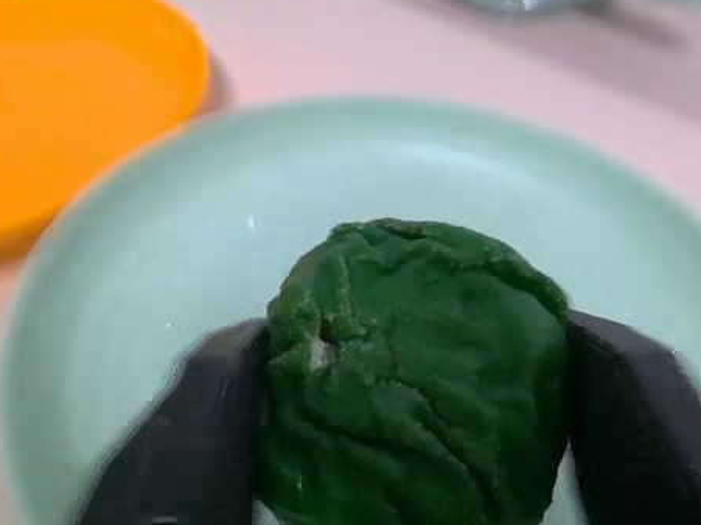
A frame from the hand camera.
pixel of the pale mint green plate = (163, 255)
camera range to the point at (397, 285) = 8.7cm
